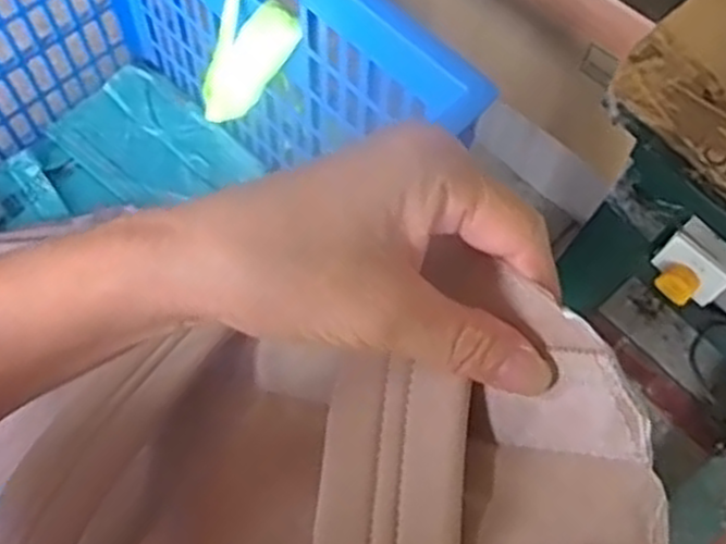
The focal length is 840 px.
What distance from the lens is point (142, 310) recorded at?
9.38 inches

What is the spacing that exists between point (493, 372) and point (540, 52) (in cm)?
75.7

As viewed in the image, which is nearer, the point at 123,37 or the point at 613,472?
the point at 613,472

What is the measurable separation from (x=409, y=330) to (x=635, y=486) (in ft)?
0.252

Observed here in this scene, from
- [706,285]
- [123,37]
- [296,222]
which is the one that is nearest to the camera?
[296,222]

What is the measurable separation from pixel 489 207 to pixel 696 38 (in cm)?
24.3

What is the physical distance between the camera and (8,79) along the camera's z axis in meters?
1.142

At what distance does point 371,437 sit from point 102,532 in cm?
15.5

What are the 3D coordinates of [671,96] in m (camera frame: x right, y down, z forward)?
(0.148, -0.084, 0.398)

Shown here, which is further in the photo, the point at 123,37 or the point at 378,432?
the point at 123,37

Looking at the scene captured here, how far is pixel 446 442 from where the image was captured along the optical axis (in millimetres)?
253

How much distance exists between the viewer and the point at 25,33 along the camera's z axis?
111.4 centimetres

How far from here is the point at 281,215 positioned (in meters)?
0.228

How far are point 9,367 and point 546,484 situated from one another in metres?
0.168

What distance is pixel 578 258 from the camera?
1.124 metres

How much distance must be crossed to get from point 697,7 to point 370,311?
294 millimetres

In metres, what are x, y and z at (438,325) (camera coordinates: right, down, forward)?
(0.020, 0.015, 0.227)

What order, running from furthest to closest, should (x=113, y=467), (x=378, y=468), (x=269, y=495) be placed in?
(x=113, y=467) → (x=269, y=495) → (x=378, y=468)

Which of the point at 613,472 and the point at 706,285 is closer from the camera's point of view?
the point at 613,472

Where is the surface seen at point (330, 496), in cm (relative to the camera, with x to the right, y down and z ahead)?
(-1.0, 7.0, 26.2)

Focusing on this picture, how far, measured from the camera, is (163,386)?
32.7 centimetres

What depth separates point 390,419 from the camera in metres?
0.260

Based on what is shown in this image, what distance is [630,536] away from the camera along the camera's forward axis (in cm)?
23.2
